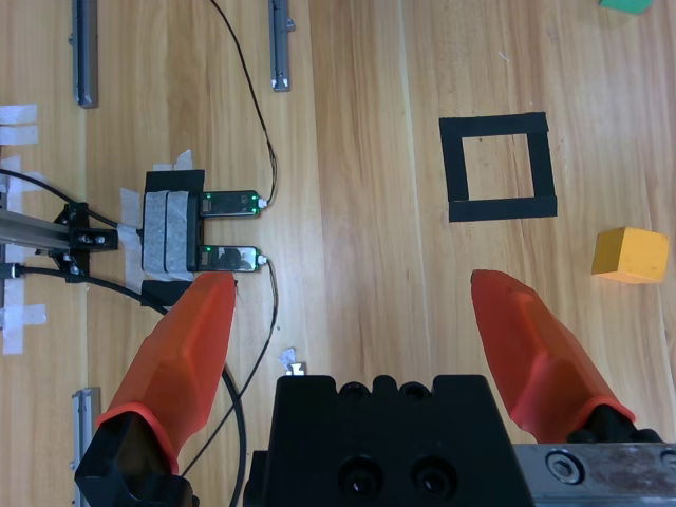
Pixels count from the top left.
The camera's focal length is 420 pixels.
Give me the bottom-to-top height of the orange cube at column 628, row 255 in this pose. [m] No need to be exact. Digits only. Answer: 0.04
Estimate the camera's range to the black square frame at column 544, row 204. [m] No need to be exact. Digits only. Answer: 0.39
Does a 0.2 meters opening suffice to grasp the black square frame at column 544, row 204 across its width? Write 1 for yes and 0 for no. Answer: 1
